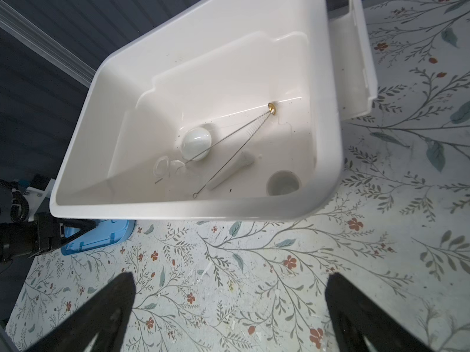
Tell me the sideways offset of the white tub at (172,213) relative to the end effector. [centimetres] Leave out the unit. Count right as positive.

-4.1

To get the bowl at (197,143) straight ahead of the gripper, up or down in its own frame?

down

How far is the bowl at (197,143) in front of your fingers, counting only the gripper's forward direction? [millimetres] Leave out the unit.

297

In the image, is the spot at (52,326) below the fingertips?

yes

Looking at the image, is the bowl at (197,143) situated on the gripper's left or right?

left

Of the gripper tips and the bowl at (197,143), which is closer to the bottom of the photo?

the gripper tips

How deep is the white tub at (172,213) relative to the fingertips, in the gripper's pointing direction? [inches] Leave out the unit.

2.2

